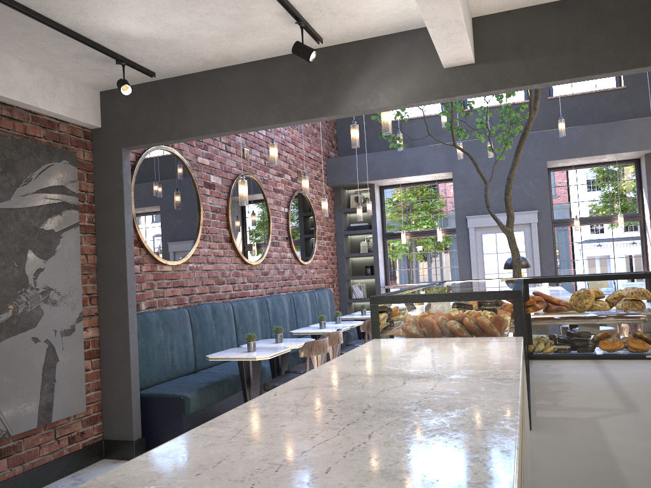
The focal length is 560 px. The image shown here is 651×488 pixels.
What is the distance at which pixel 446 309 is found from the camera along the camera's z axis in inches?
75.2

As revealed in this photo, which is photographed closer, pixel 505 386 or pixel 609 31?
pixel 505 386

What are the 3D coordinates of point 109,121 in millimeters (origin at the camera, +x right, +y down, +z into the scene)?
(-1778, -1054, 4630)

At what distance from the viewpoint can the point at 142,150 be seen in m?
5.31

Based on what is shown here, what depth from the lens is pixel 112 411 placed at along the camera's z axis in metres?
4.55

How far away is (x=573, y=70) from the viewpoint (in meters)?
3.46

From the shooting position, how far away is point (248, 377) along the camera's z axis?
4855mm

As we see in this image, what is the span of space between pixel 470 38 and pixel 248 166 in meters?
4.41

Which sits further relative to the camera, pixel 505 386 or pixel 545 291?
pixel 545 291

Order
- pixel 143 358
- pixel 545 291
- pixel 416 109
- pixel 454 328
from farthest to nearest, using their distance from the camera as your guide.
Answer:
pixel 416 109
pixel 143 358
pixel 545 291
pixel 454 328

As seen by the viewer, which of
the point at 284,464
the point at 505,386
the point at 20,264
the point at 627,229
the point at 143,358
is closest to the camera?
the point at 284,464

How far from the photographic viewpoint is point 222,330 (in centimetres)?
608

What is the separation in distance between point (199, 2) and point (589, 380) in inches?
113

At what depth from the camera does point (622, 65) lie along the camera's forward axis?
3.37 meters

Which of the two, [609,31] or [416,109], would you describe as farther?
[416,109]

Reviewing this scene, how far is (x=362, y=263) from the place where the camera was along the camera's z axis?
1083 cm

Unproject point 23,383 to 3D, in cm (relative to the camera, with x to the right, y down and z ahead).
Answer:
(-206, 91, 384)

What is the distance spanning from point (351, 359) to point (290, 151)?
7.46m

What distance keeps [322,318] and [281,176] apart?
8.71 feet

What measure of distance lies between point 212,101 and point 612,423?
350 centimetres

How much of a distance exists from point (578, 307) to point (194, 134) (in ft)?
9.75

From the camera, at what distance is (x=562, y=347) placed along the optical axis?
3.07 m

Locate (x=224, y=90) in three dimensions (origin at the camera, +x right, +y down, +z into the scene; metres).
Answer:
(-0.76, -1.20, 4.27)
